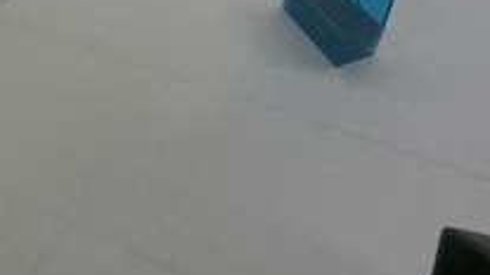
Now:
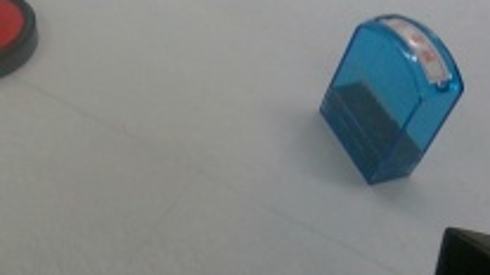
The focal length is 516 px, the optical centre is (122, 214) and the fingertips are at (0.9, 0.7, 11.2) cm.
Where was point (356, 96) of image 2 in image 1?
out of view
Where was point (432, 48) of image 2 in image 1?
out of view
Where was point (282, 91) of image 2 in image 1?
out of view
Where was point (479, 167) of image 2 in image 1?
[439, 39]
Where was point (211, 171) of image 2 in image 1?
[183, 73]
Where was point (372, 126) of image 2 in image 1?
[333, 11]
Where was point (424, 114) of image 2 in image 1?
out of view
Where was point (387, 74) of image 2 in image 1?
out of view
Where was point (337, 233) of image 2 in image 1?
[308, 112]
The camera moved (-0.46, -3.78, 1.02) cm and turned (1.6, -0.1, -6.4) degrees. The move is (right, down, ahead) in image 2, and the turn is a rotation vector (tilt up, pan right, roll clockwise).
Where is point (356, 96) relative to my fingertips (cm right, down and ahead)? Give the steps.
Match in image 1: out of view, so can't triangulate
Depth by eye ~ 22.9 cm
Right of the camera = (x - centre x) * depth / focal length = (356 - 122) * 22.9 / 516 = 10.4 cm
Down from the camera = (y - centre y) * depth / focal length = (96 - 214) * 22.9 / 516 = -5.2 cm
Offset = (right, down, depth) - fingertips = (10.4, -5.2, 22.9) - (0.9, 0.7, 11.2) = (9.5, -5.9, 11.7) cm
Between the fingers? no
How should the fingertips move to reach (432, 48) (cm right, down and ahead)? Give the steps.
Match in image 1: out of view, so can't triangulate
Depth by eye ~ 19.6 cm
Right of the camera ~ 11.9 cm
Down from the camera ~ -6.4 cm
Offset = (right, down, depth) - fingertips = (11.9, -6.4, 19.6) - (0.9, 0.7, 11.2) = (11.0, -7.1, 8.4) cm
Between the fingers? no
